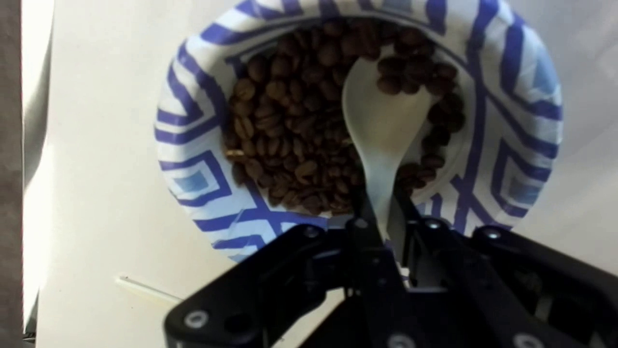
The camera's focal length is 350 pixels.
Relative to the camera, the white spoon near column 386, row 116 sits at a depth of 5.9 in.
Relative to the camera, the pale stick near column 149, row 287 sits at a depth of 10.8 in.
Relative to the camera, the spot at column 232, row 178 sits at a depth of 6.8 in.
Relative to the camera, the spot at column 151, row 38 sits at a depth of 5.8 in.
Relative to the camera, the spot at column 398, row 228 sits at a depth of 5.8 in.
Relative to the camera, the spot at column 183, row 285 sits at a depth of 10.6 in.
